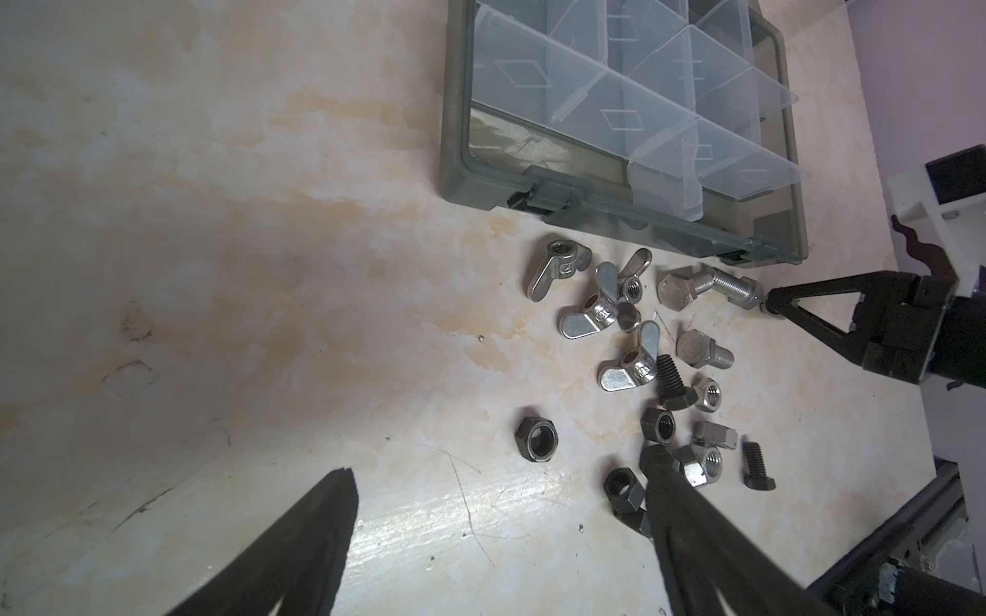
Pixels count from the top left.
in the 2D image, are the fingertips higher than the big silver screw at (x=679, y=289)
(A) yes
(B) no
B
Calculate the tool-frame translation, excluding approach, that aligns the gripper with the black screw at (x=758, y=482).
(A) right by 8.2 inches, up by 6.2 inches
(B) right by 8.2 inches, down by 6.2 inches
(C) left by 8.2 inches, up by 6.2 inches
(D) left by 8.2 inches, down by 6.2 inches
B
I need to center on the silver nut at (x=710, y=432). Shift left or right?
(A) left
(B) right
B
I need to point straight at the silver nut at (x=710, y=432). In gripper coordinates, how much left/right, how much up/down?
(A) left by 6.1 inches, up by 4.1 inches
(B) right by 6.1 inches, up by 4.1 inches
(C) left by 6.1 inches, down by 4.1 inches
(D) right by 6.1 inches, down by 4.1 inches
D
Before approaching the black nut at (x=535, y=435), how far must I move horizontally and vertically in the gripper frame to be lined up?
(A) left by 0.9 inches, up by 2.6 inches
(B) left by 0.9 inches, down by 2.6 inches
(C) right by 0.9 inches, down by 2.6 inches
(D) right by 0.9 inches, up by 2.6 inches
C
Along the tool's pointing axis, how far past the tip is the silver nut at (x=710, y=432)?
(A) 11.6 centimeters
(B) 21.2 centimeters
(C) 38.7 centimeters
A
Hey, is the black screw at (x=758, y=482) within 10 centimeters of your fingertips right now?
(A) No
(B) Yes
A
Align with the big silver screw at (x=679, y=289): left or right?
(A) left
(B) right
B
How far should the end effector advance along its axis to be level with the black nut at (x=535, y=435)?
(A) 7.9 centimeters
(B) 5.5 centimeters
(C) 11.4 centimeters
A
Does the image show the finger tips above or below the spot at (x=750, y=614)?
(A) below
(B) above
B
